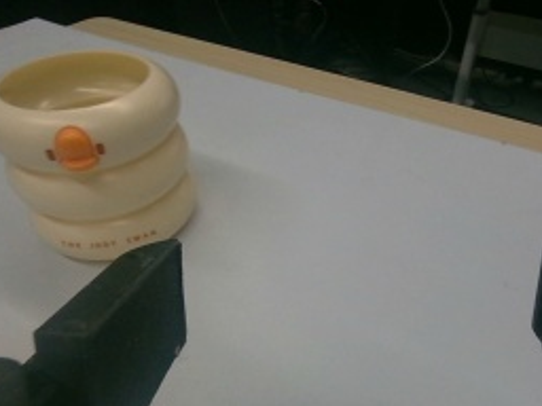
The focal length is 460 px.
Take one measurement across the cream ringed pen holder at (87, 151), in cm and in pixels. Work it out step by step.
Actual size ≈ 9.5 cm
Opposite edges: (10, 183), (176, 120)
Size in the image = √((176 - 10)² + (183 - 120)²) = 178 px
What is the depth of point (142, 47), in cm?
58.5
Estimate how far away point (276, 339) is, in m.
0.243
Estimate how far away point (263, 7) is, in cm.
148.3
